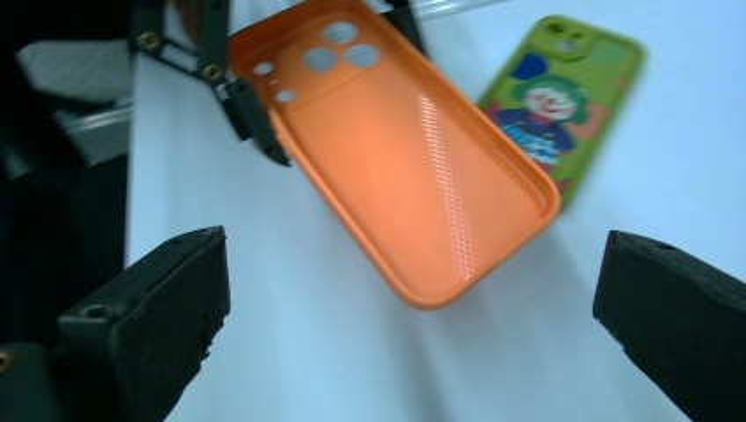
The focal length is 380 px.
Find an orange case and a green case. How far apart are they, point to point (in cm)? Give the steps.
Orange case: at (442, 197), depth ≈ 15.4 cm
Green case: at (553, 97), depth ≈ 23.7 cm
Offset in the image plane ≈ 10.6 cm
Depth offset = 23.7 - 15.4 = 8.3 cm
Straight-line distance = sqrt(offset in the image plane^2 + depth offset^2) = sqrt(10.6^2 + 8.3^2) = 13.5 cm
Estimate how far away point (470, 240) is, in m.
0.146
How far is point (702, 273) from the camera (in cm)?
6.8
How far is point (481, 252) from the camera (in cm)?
14.4
